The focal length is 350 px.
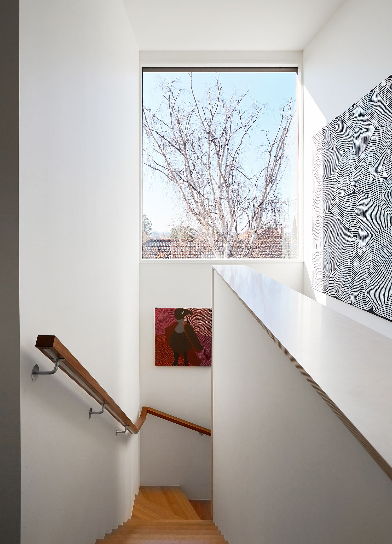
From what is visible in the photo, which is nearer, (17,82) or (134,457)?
(17,82)

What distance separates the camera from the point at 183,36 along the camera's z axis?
3.63 m

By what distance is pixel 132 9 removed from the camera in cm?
314

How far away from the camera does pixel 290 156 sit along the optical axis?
4.20 meters

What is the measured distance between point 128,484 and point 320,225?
315 cm

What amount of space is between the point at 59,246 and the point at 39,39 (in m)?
0.77

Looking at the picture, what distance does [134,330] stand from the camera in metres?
3.85

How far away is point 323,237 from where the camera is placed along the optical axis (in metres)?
3.51

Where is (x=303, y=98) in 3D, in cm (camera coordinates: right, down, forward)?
(122, -198, 403)

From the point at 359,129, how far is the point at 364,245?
0.89m

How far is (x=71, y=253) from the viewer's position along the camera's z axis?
1.68 m

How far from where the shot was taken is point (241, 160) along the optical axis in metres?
4.20

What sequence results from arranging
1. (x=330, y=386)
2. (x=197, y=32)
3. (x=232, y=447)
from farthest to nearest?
(x=197, y=32), (x=232, y=447), (x=330, y=386)

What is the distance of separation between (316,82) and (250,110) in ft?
2.61

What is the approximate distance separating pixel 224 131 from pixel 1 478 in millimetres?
3941

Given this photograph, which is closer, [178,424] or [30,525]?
[30,525]

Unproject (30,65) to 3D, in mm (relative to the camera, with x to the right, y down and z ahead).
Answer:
(-563, -705, 1208)

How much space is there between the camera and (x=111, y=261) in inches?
105

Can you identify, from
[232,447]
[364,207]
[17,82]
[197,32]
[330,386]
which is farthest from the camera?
[197,32]

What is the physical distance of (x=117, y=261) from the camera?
2918mm

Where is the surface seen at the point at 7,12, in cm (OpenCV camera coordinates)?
(-58, -81, 110)

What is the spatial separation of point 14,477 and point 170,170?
3598 millimetres
